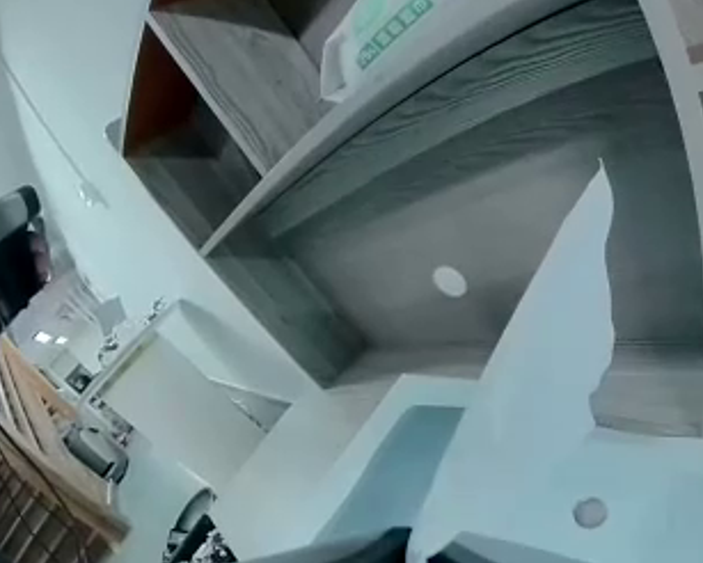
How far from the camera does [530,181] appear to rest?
12.28 inches

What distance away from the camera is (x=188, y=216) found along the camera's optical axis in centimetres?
58.5

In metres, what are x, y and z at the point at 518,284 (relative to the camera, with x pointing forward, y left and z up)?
(0.390, -0.201, 0.001)

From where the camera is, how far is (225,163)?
61.3 centimetres

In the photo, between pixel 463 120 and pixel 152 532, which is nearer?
pixel 463 120

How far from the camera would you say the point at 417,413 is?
1.204 ft

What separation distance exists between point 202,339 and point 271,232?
4.484 ft

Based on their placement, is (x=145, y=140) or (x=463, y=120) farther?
(x=145, y=140)

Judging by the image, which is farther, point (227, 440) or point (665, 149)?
point (227, 440)

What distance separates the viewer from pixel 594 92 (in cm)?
22.7

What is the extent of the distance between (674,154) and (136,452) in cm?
435.8

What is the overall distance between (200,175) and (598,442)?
0.690 meters

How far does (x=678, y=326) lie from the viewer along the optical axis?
10.52 inches

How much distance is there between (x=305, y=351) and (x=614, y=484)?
55.2cm

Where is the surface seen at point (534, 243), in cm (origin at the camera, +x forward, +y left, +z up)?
(34.6, -19.6, 4.7)

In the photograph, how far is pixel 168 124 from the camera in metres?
0.560

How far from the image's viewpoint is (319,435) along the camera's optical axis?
0.553 m
